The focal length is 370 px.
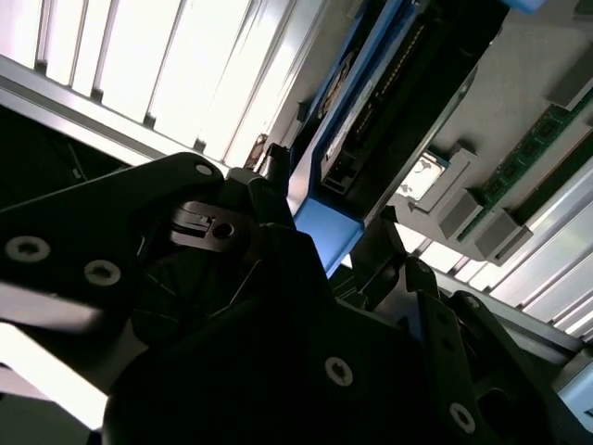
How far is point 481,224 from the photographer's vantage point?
0.280m

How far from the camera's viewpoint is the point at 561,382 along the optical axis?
35.4 cm

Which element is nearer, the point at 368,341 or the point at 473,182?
the point at 368,341

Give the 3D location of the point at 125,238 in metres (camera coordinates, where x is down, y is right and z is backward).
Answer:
(0.004, -0.033, -0.072)

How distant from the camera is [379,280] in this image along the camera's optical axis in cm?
12.7

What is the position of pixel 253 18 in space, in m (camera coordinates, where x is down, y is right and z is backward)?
(-0.127, -0.026, -0.229)

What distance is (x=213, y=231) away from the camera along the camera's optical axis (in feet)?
0.333

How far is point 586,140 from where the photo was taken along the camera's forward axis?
245 mm

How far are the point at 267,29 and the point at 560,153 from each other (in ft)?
0.710

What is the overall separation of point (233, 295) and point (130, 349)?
1.32 inches

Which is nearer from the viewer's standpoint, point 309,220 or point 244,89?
point 309,220

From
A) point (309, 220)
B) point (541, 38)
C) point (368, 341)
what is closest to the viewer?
point (368, 341)

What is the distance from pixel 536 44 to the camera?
0.721 ft

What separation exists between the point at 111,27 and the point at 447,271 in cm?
31.8

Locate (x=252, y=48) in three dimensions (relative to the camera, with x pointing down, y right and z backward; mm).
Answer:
(-112, -28, -238)

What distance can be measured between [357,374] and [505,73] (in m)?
0.237

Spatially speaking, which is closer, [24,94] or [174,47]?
[174,47]

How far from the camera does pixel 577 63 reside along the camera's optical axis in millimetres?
222

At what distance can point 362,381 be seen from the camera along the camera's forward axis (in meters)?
0.064

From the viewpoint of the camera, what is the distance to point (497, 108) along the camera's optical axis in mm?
240

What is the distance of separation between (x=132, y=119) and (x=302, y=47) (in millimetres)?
132

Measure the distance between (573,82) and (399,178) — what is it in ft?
0.614

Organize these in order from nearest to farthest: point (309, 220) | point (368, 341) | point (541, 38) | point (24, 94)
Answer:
point (368, 341) → point (309, 220) → point (541, 38) → point (24, 94)
